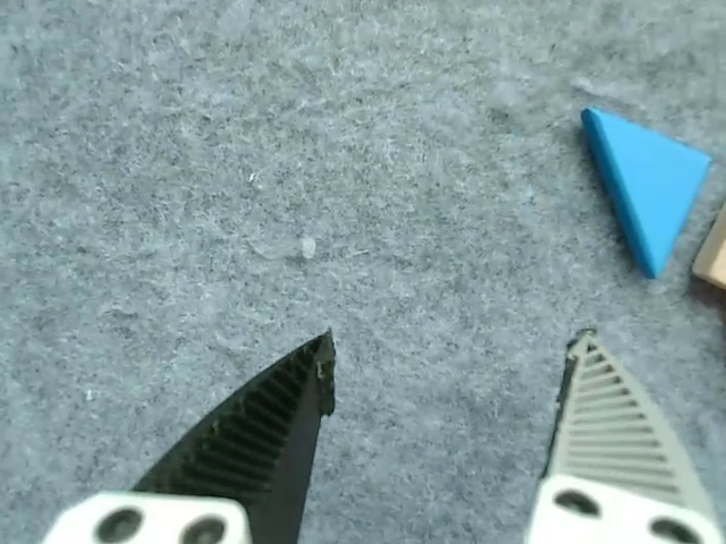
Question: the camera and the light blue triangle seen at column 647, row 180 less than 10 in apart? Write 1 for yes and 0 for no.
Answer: 1

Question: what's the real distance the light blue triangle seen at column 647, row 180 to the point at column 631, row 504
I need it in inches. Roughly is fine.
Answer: 3 in

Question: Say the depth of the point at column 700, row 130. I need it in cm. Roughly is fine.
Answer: 14 cm

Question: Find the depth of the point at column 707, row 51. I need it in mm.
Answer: 135 mm

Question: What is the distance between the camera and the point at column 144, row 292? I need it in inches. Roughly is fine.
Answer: 6 in

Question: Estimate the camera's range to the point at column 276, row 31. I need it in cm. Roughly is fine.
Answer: 14 cm

